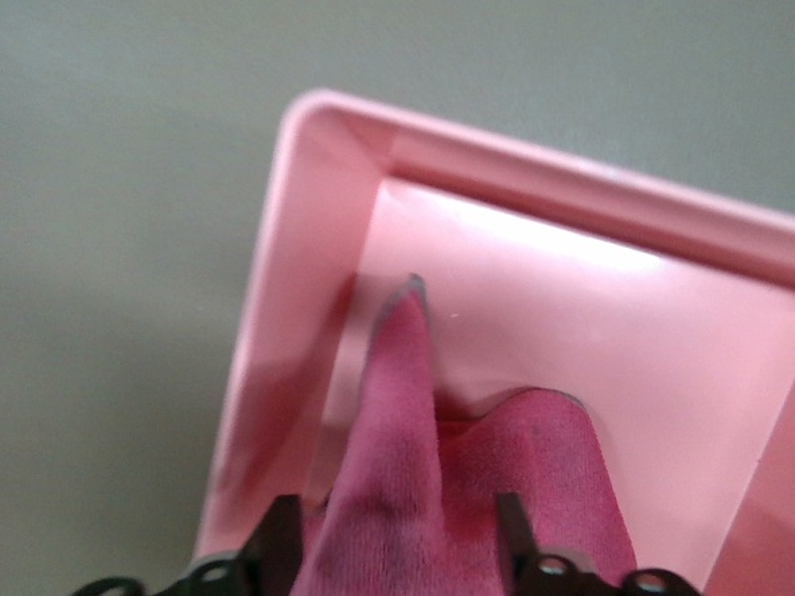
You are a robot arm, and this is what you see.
[request] Determine how far the end effector tips are from the cloth seen at (398, 571). [mm] Format: JSON
[reply] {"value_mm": 16}
